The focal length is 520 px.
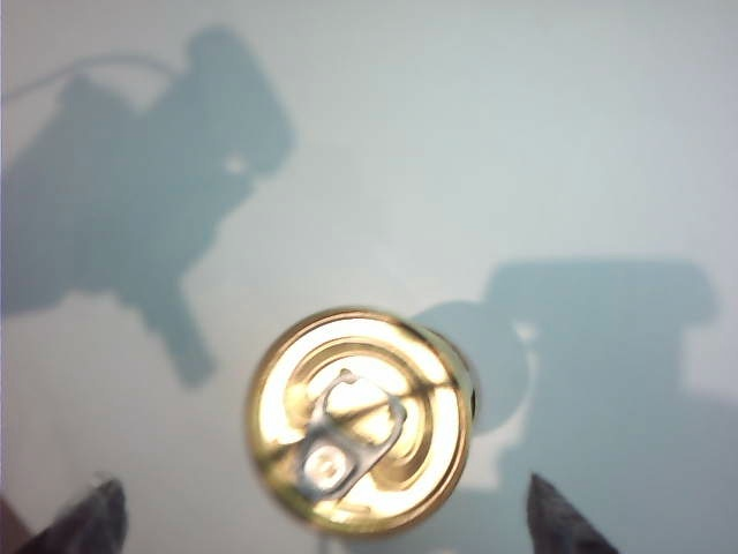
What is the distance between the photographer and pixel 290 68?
0.861 ft

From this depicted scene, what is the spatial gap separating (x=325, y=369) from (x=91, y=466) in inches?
7.92

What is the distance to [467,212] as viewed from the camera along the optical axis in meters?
0.232

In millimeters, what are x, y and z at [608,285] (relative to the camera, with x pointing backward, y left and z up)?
(-214, -94, -4)

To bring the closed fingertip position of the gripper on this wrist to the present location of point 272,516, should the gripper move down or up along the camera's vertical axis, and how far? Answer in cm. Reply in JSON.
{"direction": "down", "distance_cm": 7.1}

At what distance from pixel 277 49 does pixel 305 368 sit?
197 millimetres

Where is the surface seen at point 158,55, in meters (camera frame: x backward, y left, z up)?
(-0.284, 0.117, 0.118)

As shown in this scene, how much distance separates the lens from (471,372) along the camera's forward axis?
223 mm

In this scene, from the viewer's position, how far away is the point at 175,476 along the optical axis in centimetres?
25.1

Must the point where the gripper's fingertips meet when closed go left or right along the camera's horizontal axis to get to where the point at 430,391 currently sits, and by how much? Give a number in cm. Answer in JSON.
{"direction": "right", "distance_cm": 2.2}

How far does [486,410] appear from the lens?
0.220 m

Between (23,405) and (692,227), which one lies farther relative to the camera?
(23,405)

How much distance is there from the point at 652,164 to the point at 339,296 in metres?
0.143

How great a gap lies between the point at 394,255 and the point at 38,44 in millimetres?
252

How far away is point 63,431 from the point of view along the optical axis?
0.885 feet

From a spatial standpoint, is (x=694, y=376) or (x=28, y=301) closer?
(x=694, y=376)

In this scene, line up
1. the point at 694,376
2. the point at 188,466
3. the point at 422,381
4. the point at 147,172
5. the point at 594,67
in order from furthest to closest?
the point at 147,172
the point at 188,466
the point at 594,67
the point at 694,376
the point at 422,381

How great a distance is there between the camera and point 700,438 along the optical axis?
0.654ft

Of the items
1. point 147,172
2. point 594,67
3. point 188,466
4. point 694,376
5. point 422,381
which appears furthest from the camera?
point 147,172

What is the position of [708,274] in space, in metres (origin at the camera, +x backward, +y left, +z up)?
(-0.205, -0.130, 0.000)

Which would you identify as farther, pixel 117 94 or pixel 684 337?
pixel 117 94

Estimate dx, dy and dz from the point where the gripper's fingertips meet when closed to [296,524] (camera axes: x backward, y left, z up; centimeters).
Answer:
(-13.7, 2.6, -7.3)

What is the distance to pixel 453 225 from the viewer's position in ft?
0.763

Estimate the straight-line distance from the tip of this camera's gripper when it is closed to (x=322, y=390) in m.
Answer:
0.032

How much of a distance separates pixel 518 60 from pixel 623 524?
0.644ft

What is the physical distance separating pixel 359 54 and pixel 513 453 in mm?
194

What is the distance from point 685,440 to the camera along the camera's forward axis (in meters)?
0.201
